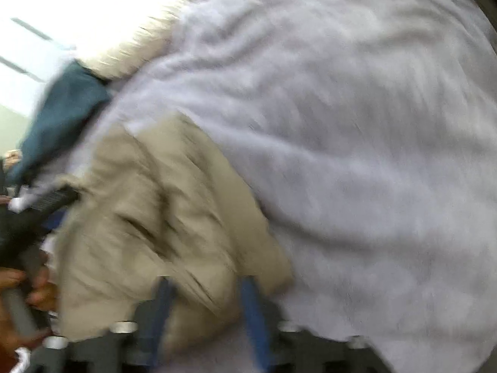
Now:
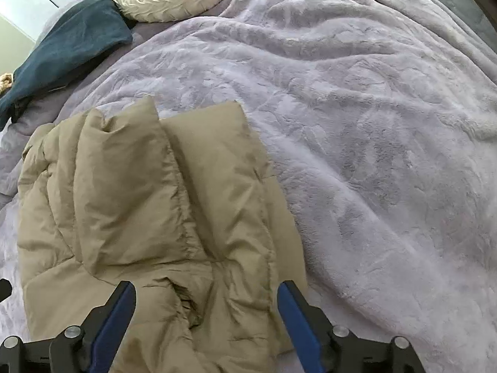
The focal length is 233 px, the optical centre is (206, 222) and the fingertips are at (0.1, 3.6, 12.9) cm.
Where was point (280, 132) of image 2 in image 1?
[225, 125]
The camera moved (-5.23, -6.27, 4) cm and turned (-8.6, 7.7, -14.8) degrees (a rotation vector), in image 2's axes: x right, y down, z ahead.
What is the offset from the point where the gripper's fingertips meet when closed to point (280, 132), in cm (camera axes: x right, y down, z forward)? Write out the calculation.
In image 1: (225, 125)
Lens distortion: significant, but it mostly cancels in the depth
Without the rotation = (225, 125) rotated by (8.6, -7.7, 14.8) degrees = (225, 87)
Shift in x = 225 - 280 = -55 px
Pixels from centre = 225 - 206 = 19 px
Depth = (focal length * move right - pixels from centre * move ahead) / shift = (233 * (-5.23) - 19 * 4) / (-55) = (-1218.59 - 76) / (-55) = -1294.59 / (-55) = 23.5 cm
Right of the camera ~ 8.3 cm
Down from the camera ~ -10.1 cm
From the fingertips = (right, down, depth) - fingertips = (8.3, -10.1, 23.5) - (0.1, 3.6, 12.9) = (8.2, -13.7, 10.6) cm
Is that point where the fingertips would close? no
